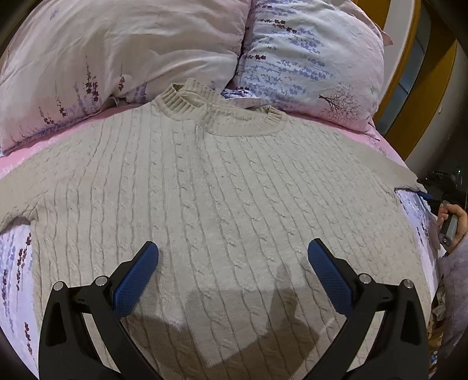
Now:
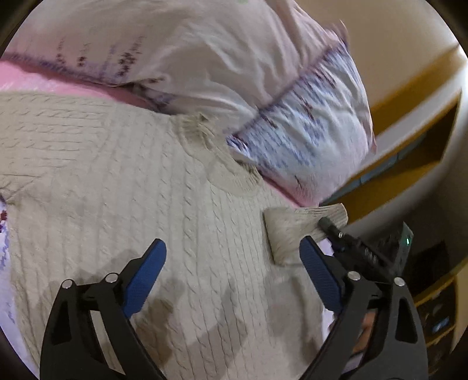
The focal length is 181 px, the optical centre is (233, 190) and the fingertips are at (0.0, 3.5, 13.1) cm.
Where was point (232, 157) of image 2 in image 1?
[238, 107]
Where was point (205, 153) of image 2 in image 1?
[195, 112]
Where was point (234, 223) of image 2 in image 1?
[255, 162]
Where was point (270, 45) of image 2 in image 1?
out of view
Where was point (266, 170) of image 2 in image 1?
[284, 103]
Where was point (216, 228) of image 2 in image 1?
[226, 172]
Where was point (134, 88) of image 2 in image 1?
[116, 103]
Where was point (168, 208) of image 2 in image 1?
[163, 171]
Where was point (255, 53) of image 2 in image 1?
[178, 11]
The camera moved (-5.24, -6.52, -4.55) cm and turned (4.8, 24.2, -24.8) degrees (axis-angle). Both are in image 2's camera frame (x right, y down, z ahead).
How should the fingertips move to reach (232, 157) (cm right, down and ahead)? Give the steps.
Same point in image 1: (238, 107)
Lens distortion: too large to triangulate
Depth by eye ≈ 31.3 cm
Right of the camera = (x - centre x) × depth / focal length = (232 - 233) × 31.3 / 181 = -0.2 cm
Down from the camera = (y - centre y) × depth / focal length = (157 - 190) × 31.3 / 181 = -5.7 cm
From the fingertips = (right, down, depth) - fingertips = (-0.2, -5.7, 31.3) - (0.0, 3.5, 13.1) = (-0.2, -9.2, 18.2) cm
Between the fingers? no
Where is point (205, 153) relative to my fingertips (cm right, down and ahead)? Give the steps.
Same point in image 1: (195, 112)
Lens distortion: too large to triangulate
Depth by eye ≈ 24.1 cm
Right of the camera = (x - centre x) × depth / focal length = (205 - 233) × 24.1 / 181 = -3.7 cm
Down from the camera = (y - centre y) × depth / focal length = (153 - 190) × 24.1 / 181 = -4.9 cm
From the fingertips = (right, down, depth) - fingertips = (-3.7, -4.9, 24.1) - (0.0, 3.5, 13.1) = (-3.7, -8.4, 11.0) cm
Between the fingers? no
